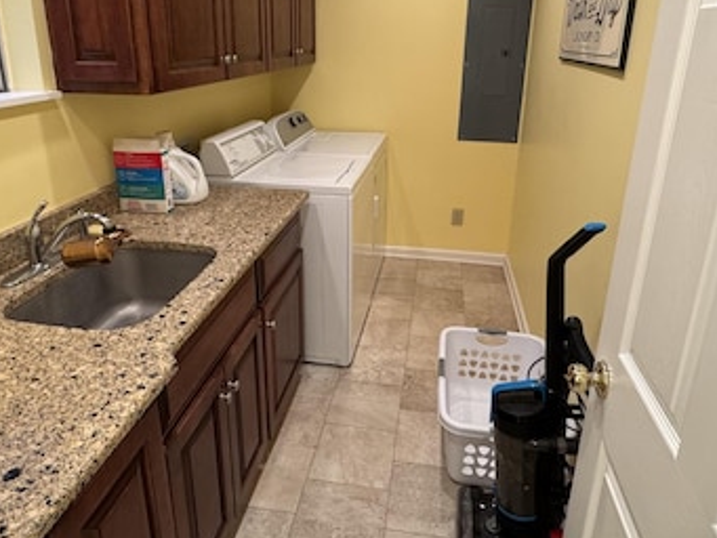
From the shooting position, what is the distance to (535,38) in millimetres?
2914

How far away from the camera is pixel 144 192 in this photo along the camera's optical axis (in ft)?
5.71

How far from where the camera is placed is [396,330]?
9.58 feet

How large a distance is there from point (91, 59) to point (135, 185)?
44 centimetres

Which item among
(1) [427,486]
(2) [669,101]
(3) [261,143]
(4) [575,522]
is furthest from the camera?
(3) [261,143]

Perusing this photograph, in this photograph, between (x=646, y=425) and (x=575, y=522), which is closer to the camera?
(x=646, y=425)

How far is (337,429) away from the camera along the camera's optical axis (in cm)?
221

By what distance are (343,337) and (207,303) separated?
4.35 feet

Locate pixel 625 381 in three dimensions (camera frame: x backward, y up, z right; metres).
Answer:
(-0.89, -0.18, 0.44)

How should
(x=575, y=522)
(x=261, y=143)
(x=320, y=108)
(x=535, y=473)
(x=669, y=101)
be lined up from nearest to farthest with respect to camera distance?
(x=669, y=101) → (x=575, y=522) → (x=535, y=473) → (x=261, y=143) → (x=320, y=108)

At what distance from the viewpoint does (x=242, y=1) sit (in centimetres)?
201

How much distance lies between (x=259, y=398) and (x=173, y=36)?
1.20 m

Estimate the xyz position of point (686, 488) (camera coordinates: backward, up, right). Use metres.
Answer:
(-0.70, -0.27, 0.41)

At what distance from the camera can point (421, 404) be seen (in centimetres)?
237

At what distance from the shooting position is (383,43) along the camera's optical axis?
125 inches

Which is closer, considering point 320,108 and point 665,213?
point 665,213

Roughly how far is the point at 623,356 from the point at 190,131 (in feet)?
6.58

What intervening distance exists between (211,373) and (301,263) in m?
0.92

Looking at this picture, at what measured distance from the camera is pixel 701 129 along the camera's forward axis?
673mm

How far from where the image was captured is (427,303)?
3.20m

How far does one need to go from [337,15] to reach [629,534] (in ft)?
10.2

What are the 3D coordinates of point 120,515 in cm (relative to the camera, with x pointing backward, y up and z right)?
(-95, -42, -41)

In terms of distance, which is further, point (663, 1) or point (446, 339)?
point (446, 339)
